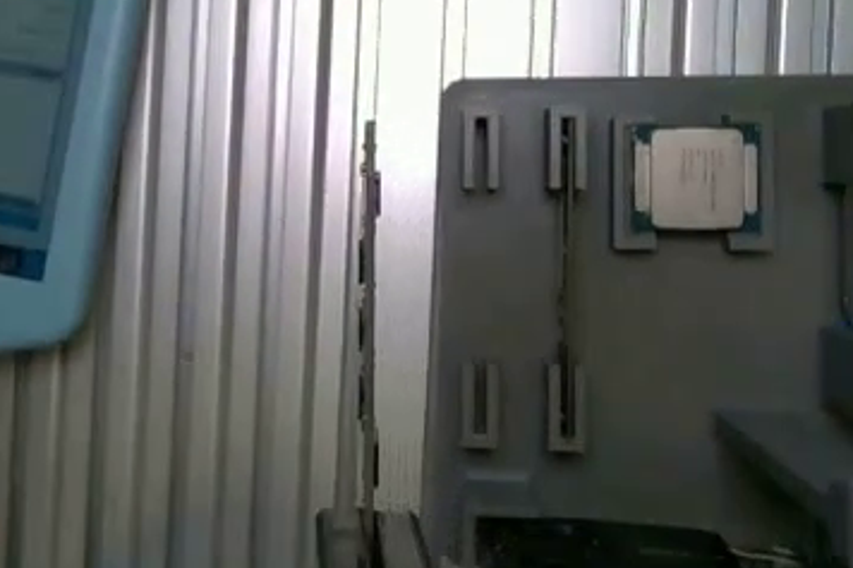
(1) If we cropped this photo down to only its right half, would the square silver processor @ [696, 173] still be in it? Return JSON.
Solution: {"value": "yes"}
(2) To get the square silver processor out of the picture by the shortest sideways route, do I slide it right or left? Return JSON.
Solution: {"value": "right"}
